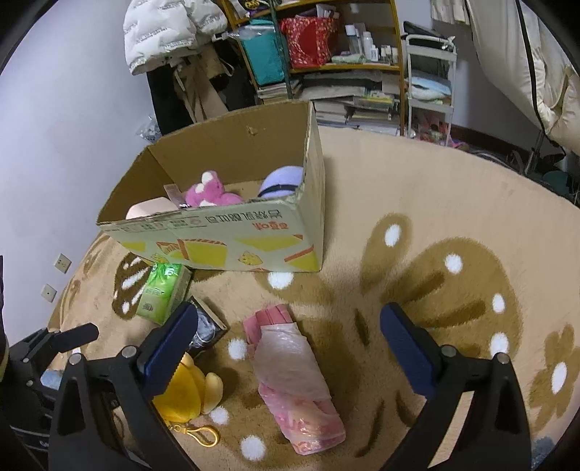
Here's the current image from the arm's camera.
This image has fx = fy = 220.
**In terms of depth, which comes first from the camera: the spot at <414, 278> or the spot at <353, 244>?**
the spot at <414, 278>

**Tell me how far into the scene the spot at <392, 249> sits, measured from the camera. Round it. Don't use digits.**
eight inches

**Point to a pink plush.**
<210, 190>

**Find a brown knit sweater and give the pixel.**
no brown knit sweater visible

**From the viewpoint of this shot, is the pink tissue pack seen at <295, 380> under 10 inches away? Yes or no?**
yes

